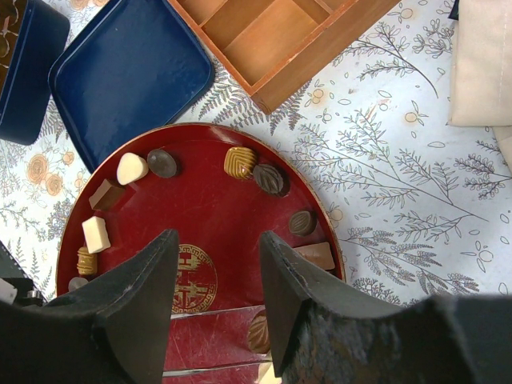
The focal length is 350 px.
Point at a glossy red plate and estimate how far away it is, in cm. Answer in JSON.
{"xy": [215, 207], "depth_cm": 33.2}
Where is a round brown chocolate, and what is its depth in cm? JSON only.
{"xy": [258, 331], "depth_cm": 29.0}
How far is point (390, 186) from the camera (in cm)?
27.4
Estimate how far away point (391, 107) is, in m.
0.280
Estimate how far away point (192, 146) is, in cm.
35.0
